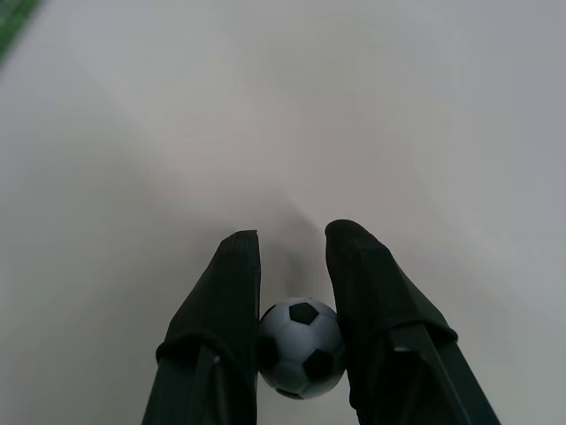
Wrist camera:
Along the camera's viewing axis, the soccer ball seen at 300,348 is 7.2 cm out.
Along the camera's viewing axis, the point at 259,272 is 8.1 cm out.
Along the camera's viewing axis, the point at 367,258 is 7.2 cm out.
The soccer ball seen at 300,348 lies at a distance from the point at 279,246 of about 4.3 cm.
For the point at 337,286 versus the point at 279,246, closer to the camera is the point at 337,286.
